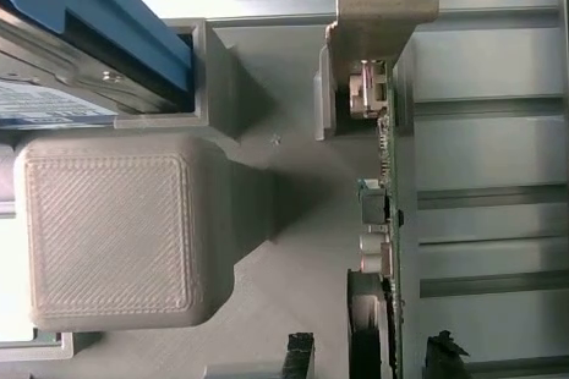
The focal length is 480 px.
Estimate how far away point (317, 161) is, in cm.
21.1
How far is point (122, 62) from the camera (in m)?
0.119
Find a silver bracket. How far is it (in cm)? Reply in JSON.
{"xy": [379, 12], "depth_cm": 8.8}
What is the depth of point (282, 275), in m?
0.211
